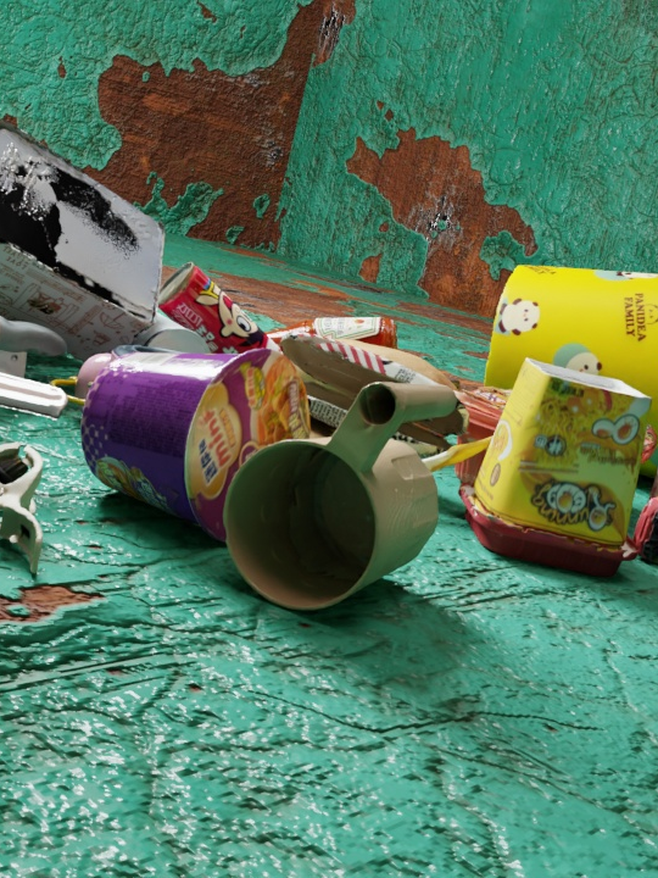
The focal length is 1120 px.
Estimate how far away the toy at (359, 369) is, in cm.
108.3
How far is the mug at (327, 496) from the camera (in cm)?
58.3
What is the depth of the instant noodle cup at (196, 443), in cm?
64.9
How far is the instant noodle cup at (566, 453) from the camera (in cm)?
77.5
